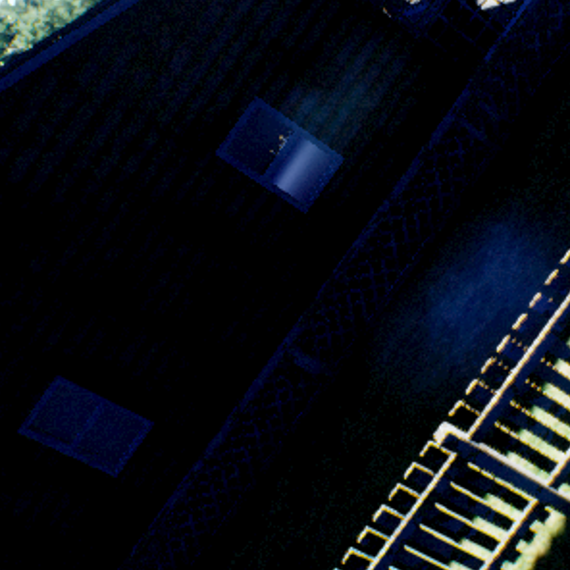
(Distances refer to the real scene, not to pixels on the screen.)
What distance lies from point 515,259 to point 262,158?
22.7 meters

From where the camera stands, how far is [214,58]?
8.61 metres

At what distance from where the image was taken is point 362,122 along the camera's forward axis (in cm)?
897

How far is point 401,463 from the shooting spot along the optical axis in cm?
727

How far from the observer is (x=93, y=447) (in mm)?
14234

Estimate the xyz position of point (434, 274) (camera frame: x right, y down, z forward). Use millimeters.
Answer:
(2263, -183, 9040)

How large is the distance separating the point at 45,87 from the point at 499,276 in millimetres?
6505

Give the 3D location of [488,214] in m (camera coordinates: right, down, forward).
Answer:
(2.94, -1.02, 8.45)

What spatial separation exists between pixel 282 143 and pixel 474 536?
2498cm

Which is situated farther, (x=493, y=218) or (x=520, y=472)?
(x=493, y=218)

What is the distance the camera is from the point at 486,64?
8615mm

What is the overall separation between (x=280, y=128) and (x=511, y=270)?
22.6 m

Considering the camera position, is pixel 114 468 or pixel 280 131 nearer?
pixel 114 468

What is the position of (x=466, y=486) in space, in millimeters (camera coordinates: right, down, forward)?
(1778, 1885, 6008)

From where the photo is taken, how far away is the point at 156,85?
8.73 metres

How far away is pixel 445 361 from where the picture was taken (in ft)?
24.6

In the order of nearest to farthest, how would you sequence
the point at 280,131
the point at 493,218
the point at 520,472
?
the point at 520,472 < the point at 493,218 < the point at 280,131

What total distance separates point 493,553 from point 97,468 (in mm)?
7259

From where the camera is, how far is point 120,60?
8.61m

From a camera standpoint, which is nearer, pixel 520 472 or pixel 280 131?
pixel 520 472

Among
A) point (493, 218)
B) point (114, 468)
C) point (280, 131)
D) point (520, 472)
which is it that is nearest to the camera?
point (520, 472)

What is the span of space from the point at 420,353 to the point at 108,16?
19.4 feet

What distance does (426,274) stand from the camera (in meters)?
9.28
